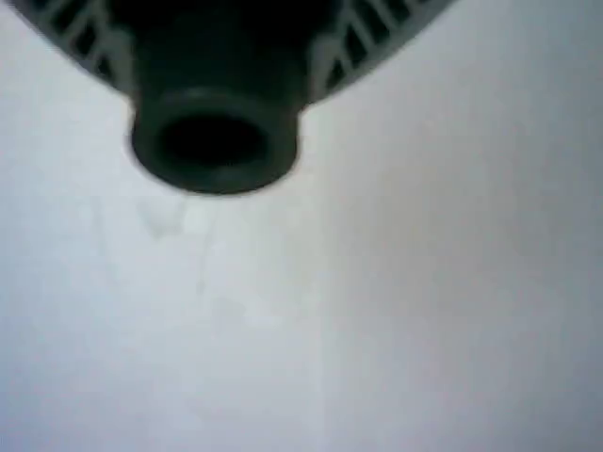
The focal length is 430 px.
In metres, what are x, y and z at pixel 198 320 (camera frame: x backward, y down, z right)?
(-0.236, 0.056, -0.054)

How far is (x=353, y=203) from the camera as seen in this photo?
24.1 centimetres

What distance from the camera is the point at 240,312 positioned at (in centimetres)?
23.6

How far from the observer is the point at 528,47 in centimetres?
24.8

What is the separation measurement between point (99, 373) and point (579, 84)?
12.37 inches

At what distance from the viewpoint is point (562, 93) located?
0.799ft

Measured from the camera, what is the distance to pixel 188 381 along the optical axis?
232 millimetres

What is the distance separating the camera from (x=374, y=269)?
0.235 metres

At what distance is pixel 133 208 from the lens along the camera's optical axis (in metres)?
0.248

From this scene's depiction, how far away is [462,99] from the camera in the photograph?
24.6 centimetres

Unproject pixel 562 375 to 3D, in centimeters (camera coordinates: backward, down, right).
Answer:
(-22.3, 8.1, 13.9)

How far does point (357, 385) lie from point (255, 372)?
2.15 inches

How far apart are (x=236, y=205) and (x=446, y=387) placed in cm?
14.9

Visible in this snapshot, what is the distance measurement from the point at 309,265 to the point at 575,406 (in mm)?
156

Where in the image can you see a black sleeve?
[216, 141]
